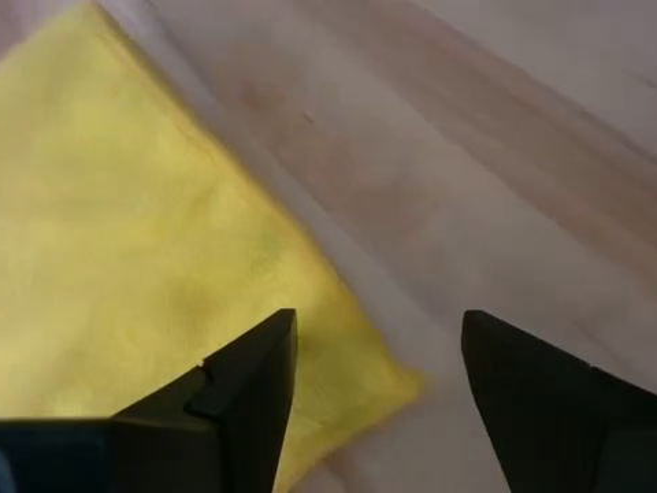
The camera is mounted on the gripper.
1. How far is the surface at (650, 262) located from the surface at (300, 63)? No need to be exact.
approximately 12 centimeters
2. What's the depth to the surface at (646, 145)? No need to be exact.
approximately 12 centimeters
3. In this picture, how far from the camera is the surface at (300, 63)? No need to be exact.
approximately 16 centimeters
4. Tell me how far into the scene the surface at (496, 66) sits, measured from the camera. No need to be exact.
approximately 14 centimeters
5. Please estimate how far the surface at (460, 374) lies from the surface at (646, 145). No need to be exact.
approximately 8 centimeters
